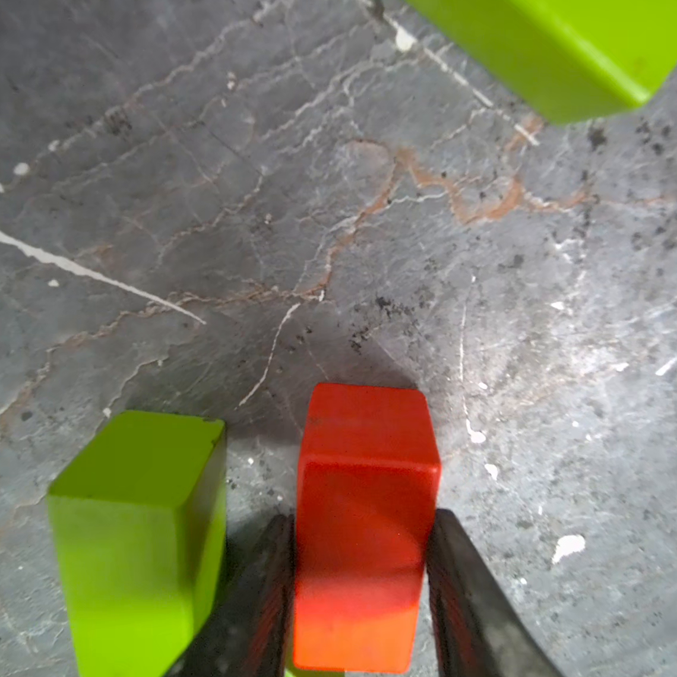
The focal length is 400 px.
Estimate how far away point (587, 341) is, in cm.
10.3
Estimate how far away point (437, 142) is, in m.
0.088
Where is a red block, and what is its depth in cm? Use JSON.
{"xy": [367, 461], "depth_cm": 8.1}
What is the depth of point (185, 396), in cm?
10.8
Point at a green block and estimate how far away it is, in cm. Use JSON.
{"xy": [138, 498], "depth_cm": 8.3}
